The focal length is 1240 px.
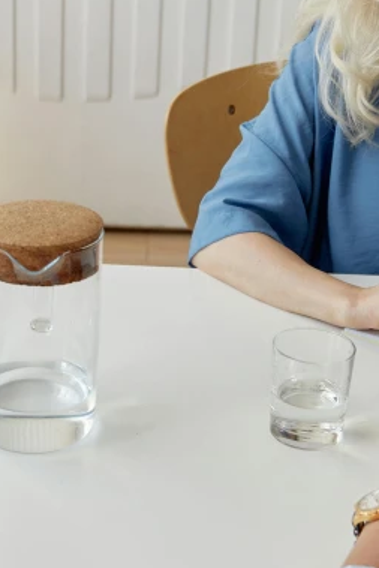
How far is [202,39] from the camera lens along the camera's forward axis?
3.16 meters

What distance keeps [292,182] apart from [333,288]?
0.94 feet

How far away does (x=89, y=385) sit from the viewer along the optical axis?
3.86 feet

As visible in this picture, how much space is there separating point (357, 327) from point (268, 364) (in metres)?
0.14

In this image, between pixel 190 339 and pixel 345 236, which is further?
pixel 345 236

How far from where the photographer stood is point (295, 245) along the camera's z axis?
1.71 meters

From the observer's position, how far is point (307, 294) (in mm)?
1427

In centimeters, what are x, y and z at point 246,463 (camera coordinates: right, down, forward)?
(5, 16, 111)

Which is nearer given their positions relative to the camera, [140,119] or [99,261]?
[99,261]

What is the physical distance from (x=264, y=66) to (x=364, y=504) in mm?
1096

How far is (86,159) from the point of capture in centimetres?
329

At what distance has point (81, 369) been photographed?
3.94ft

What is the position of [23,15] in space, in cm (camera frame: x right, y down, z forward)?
(-42, -68, 312)

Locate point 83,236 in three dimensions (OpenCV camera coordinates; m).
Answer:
(-0.09, -0.04, 1.10)

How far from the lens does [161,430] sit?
116 centimetres

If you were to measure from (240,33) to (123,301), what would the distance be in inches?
73.5

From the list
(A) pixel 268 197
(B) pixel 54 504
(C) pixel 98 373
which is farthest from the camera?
(A) pixel 268 197

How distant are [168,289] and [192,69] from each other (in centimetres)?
182

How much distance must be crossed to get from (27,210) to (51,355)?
0.53ft

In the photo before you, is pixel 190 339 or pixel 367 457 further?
pixel 190 339

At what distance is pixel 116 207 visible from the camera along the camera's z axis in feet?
11.0

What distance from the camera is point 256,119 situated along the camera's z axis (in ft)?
5.73

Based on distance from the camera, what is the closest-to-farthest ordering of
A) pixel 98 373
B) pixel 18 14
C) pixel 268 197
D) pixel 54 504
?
pixel 54 504, pixel 98 373, pixel 268 197, pixel 18 14
